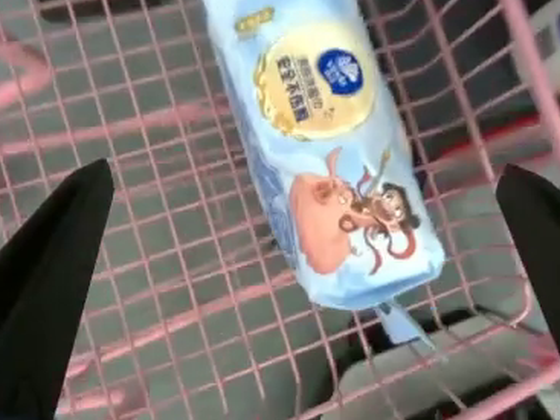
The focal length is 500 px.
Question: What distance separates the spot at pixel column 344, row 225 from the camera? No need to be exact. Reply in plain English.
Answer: The image puts the spot at pixel column 344, row 225 at a depth of 23 centimetres.

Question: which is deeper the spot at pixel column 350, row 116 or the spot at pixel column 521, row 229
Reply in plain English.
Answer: Of the two, the spot at pixel column 350, row 116 and the spot at pixel column 521, row 229, the farther is the spot at pixel column 350, row 116.

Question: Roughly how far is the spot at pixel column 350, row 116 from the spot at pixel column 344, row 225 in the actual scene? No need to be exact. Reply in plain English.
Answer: As the crow flies, the spot at pixel column 350, row 116 to the spot at pixel column 344, row 225 is 5 centimetres.

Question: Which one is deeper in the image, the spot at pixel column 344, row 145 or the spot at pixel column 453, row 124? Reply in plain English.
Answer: When the spot at pixel column 453, row 124 and the spot at pixel column 344, row 145 are compared by camera distance, the farther is the spot at pixel column 453, row 124.

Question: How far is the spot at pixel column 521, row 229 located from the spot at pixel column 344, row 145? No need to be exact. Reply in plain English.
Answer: The vector from the spot at pixel column 521, row 229 to the spot at pixel column 344, row 145 has a length of 12 centimetres.

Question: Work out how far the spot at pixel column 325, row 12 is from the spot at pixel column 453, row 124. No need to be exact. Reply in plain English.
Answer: The distance of the spot at pixel column 325, row 12 from the spot at pixel column 453, row 124 is about 23 centimetres.

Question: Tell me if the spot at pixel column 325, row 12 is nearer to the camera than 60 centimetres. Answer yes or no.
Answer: Yes.

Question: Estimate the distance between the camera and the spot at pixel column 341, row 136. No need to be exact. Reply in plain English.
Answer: The spot at pixel column 341, row 136 is at a depth of 23 centimetres.

